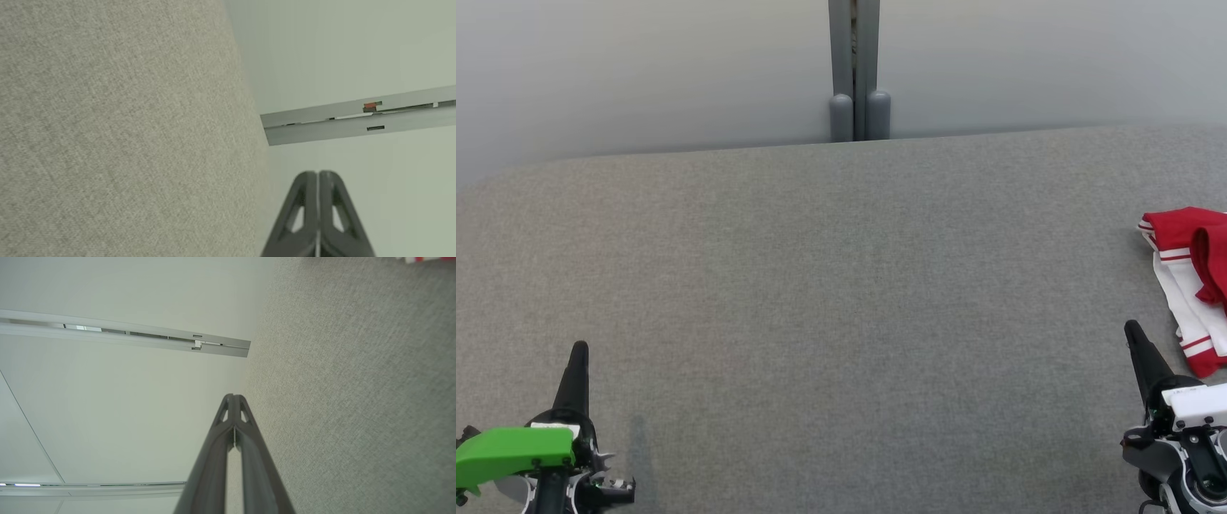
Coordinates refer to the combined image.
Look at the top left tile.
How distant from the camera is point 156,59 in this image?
10.86 inches

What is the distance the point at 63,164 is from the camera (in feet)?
0.638

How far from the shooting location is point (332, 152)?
762 mm

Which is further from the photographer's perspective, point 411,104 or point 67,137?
point 411,104

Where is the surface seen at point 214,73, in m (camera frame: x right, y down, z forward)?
(-0.010, -0.049, 0.354)

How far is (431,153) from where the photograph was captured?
700 mm

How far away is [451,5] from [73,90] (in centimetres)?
60.9

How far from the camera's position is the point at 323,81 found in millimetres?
704

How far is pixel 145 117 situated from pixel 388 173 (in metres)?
0.634

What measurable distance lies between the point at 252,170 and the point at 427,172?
0.507 m

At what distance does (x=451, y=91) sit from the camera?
2.096 feet

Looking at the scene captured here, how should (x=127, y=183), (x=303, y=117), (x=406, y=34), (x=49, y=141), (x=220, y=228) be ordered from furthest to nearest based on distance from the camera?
(x=303, y=117) > (x=406, y=34) > (x=220, y=228) > (x=127, y=183) > (x=49, y=141)

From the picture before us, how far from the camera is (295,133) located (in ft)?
2.518

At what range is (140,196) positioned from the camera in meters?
0.235

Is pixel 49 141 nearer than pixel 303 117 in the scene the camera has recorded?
Yes

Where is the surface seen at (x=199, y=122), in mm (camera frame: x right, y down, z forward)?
(-20, -5, 312)

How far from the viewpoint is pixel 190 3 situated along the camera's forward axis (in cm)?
33.8

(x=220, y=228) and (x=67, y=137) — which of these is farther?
(x=220, y=228)

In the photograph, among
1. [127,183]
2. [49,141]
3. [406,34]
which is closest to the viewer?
[49,141]

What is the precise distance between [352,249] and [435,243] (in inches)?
34.50

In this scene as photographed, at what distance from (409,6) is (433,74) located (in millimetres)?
131

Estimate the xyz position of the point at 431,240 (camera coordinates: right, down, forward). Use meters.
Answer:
(0.465, 0.254, 0.781)

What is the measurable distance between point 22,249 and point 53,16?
0.109m
